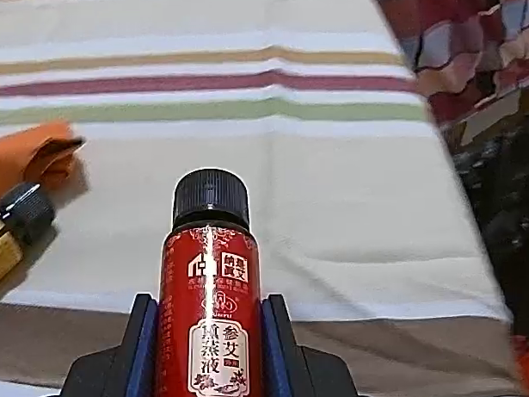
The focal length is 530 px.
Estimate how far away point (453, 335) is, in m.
0.141
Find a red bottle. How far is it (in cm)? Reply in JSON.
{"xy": [211, 393], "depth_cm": 9.6}
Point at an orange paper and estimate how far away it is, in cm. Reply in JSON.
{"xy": [39, 151], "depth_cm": 18.9}
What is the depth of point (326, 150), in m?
0.201
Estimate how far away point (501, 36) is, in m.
0.671
